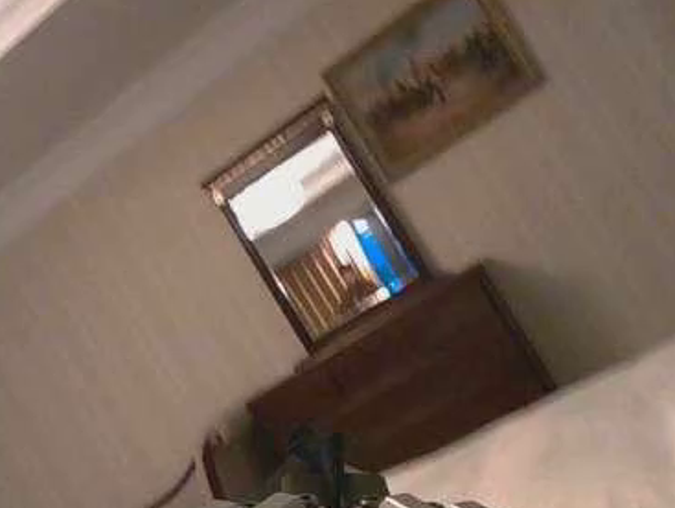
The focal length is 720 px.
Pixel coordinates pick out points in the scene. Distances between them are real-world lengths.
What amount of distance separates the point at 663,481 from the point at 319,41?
2.902 metres

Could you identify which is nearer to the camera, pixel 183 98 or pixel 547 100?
pixel 547 100

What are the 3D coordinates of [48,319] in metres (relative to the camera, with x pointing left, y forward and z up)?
(1.531, 3.722, -0.346)

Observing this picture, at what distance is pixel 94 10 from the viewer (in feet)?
9.124

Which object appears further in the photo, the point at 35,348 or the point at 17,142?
the point at 35,348

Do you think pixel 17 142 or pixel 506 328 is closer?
pixel 506 328

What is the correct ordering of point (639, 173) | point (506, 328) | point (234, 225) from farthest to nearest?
point (234, 225), point (639, 173), point (506, 328)

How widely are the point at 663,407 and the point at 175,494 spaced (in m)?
3.034

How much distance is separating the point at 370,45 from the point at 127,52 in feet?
3.514

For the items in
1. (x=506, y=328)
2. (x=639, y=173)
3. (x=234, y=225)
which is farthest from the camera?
(x=234, y=225)

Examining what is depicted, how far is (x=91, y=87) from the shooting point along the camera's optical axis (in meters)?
3.242

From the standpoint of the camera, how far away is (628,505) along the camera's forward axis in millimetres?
759

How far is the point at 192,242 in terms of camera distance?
3.532 m

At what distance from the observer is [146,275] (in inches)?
141.42

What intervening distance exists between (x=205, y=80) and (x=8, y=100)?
3.033 feet

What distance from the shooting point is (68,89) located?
3153 millimetres

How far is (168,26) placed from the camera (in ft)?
10.492

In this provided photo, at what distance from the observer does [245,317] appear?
348.7 cm

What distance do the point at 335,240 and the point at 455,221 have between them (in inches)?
21.41

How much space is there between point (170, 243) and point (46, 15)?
1.253 m

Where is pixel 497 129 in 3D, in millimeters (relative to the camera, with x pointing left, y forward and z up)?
(-688, 3228, 531)

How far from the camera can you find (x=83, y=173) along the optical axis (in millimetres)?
3635

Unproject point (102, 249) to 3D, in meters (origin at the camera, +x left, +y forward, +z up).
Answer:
(1.204, 3.637, 0.022)
